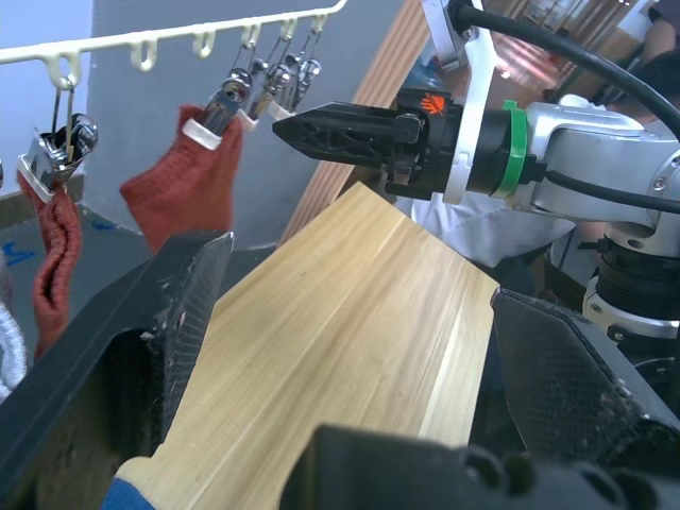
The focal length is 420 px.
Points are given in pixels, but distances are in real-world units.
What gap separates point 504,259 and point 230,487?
867 millimetres

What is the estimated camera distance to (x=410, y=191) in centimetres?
24.7

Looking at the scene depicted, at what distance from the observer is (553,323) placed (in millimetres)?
82

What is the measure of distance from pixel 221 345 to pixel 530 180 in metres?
0.32

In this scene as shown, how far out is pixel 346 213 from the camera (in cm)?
60.8

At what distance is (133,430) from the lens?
6.9 centimetres

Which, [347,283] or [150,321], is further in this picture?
[347,283]

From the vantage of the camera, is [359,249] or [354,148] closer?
[354,148]

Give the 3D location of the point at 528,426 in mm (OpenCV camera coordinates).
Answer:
(39, 35, 85)

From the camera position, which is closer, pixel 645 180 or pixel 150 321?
pixel 150 321

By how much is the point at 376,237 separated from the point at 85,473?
533 millimetres

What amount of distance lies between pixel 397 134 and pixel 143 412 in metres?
0.18

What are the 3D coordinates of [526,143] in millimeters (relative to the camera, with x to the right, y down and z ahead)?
(98, -58, 219)

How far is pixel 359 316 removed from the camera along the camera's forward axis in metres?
0.48

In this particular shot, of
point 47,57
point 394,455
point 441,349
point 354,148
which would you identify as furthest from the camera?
point 441,349

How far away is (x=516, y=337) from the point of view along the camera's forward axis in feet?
0.32

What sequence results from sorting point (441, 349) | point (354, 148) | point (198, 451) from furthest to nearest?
point (441, 349) → point (198, 451) → point (354, 148)

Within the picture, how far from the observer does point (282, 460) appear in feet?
1.16

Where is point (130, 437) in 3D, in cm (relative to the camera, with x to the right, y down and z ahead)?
(-3.5, 3.0, 6.9)

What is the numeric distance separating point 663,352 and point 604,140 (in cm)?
14.9

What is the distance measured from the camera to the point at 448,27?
205 mm

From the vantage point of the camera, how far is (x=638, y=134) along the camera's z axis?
0.664 feet

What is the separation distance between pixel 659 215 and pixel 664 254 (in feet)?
0.10
